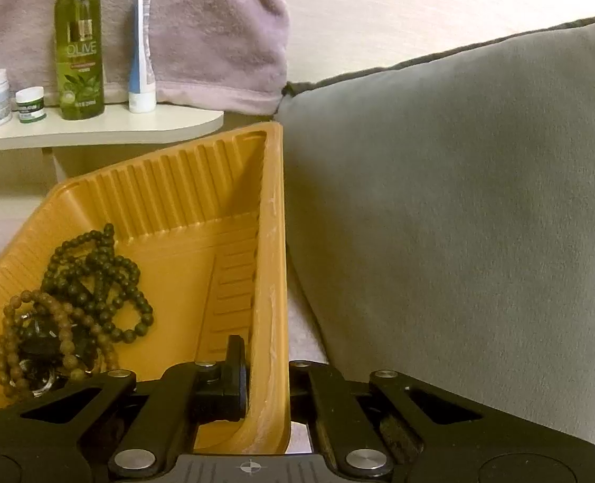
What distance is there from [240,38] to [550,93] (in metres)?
0.295

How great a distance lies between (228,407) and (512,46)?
0.232 m

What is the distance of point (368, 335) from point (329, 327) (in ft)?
0.132

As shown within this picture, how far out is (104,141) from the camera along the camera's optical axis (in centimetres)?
31.3

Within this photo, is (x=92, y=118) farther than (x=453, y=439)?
Yes

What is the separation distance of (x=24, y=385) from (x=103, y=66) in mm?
316

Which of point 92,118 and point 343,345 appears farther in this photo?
point 92,118

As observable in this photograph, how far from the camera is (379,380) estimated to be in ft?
0.279

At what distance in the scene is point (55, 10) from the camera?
0.272 metres

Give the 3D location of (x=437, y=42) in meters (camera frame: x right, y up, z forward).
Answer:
(0.182, 0.247, 0.428)

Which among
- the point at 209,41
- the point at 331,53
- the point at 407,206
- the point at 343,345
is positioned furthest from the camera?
the point at 331,53

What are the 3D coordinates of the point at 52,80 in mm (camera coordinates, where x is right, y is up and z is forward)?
(-256, 175, 334)

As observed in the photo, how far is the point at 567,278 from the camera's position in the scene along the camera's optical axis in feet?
0.477

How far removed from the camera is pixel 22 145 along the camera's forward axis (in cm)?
29.6

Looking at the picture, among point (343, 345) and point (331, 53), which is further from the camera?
point (331, 53)

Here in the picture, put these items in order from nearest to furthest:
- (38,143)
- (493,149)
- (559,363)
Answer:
(559,363)
(493,149)
(38,143)

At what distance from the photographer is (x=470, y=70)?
0.662 ft

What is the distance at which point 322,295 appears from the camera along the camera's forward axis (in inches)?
10.73

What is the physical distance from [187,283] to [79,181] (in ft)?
0.505

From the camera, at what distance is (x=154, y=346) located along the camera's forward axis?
0.205m

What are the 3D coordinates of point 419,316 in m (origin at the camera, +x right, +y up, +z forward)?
(0.066, -0.039, 0.201)

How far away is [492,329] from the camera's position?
0.170m

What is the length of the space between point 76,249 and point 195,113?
0.174 metres
